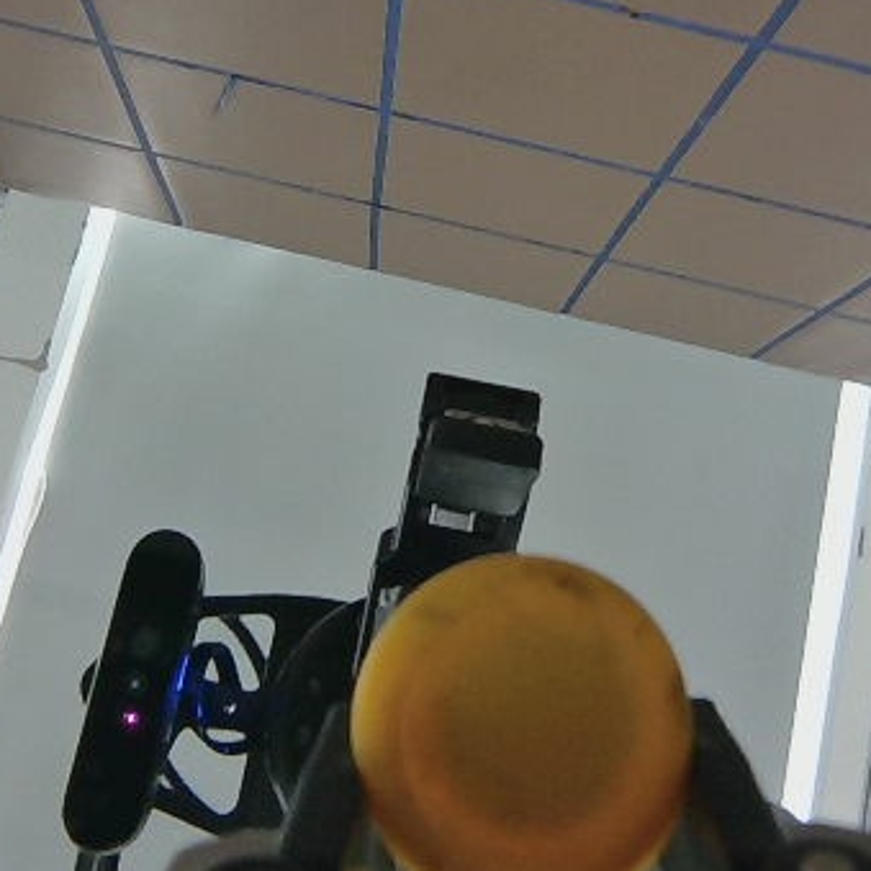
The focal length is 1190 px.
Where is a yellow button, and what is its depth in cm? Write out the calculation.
Position in the image: (517, 712)
Opposite edges: (353, 734), (689, 734)
Apparent span = 689 − 353 = 336 px
Physical span ≈ 3.8 cm
Distance = focal length × physical span / apparent span = 1190 × 3.8 / 336 = 13.5 cm
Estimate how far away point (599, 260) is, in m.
1.250
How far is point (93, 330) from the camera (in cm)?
223.2
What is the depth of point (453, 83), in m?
0.914
